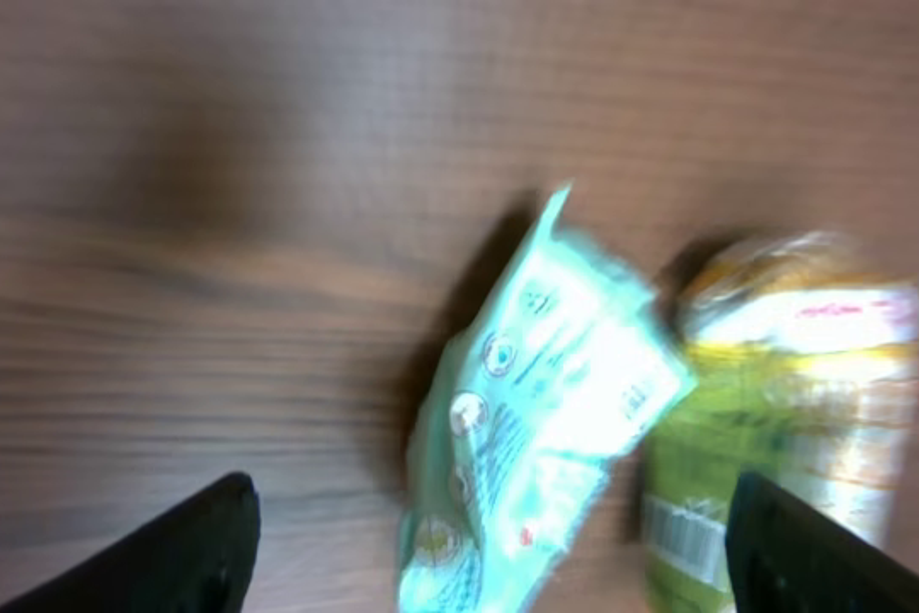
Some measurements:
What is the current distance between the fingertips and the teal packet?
Close to 69 millimeters.
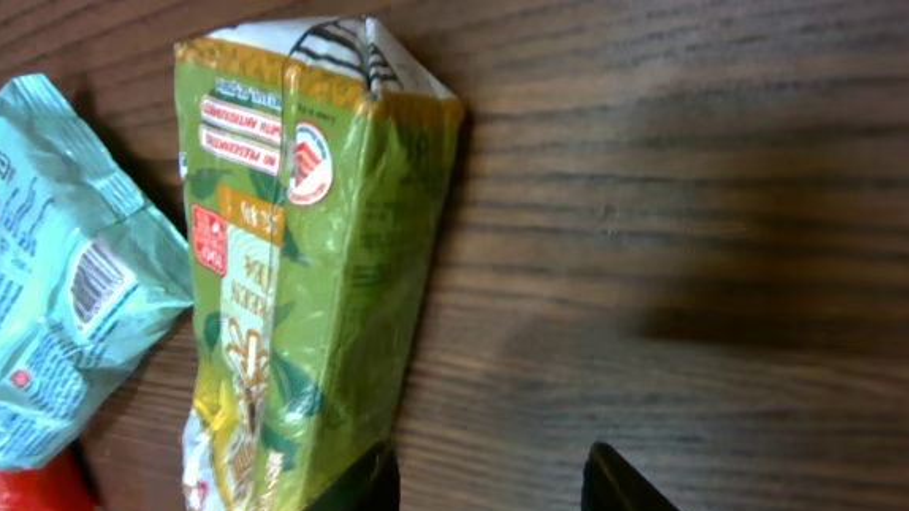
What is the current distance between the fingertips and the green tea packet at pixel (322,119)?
Close to 70 millimeters.
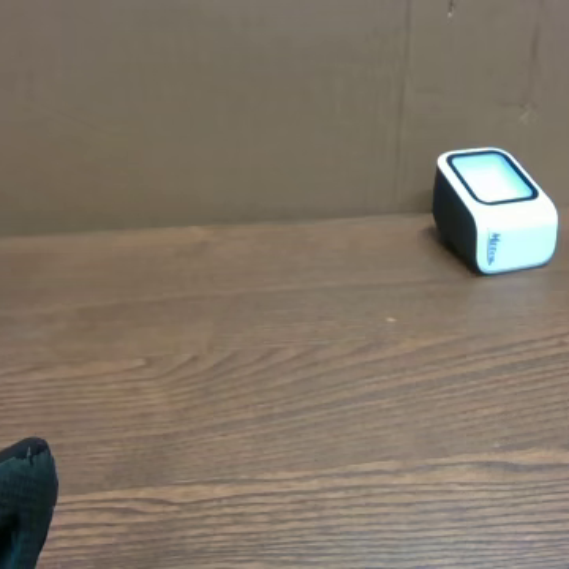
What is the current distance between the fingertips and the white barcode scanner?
Close to 433 millimeters.
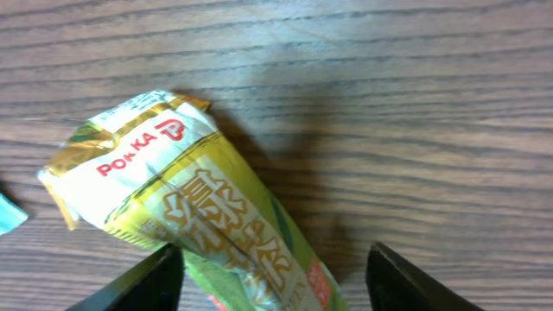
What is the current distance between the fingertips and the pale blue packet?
Close to 140 millimeters.
